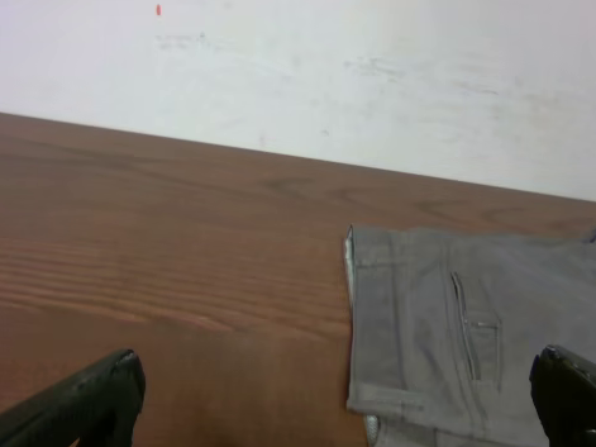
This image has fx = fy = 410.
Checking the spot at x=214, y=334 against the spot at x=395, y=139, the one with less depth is the spot at x=214, y=334.
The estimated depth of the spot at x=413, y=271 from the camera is 41 cm.
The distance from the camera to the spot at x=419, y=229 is 48 cm.
